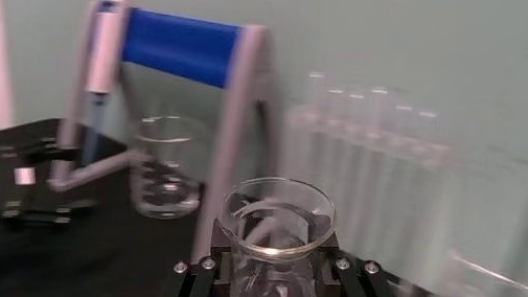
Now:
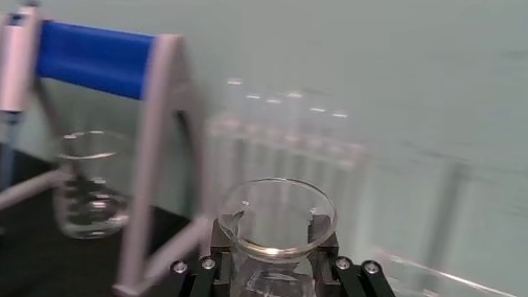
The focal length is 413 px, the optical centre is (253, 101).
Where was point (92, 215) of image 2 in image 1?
[164, 197]
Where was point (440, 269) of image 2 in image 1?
[525, 282]
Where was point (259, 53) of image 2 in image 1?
[341, 48]
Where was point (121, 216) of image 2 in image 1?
[192, 201]
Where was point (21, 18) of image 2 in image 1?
[112, 5]
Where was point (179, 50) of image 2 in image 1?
[264, 41]
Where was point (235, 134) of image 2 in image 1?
[315, 127]
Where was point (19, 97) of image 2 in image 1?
[107, 80]
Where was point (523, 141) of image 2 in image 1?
out of view
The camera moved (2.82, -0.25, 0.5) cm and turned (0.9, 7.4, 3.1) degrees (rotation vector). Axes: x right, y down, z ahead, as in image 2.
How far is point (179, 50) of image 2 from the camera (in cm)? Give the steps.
In image 1: (264, 41)
Lens distortion: small
Without the rotation = (264, 41) rotated by (-0.9, -7.4, -3.1) degrees = (207, 48)
Disparity in x = 207 - 179 = 28 px
Pixels from centre = 207 - 253 = -46 px
Depth = (focal length * move right - pixels from centre * move ahead) / disparity = (413 * 2.82 - (-46) * 0.5) / 28 = (1164.66 - (-23)) / 28 = 1187.66 / 28 = 42.4 cm
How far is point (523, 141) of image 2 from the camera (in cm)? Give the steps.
In image 1: out of view, so can't triangulate
Estimated depth ≈ 35.5 cm
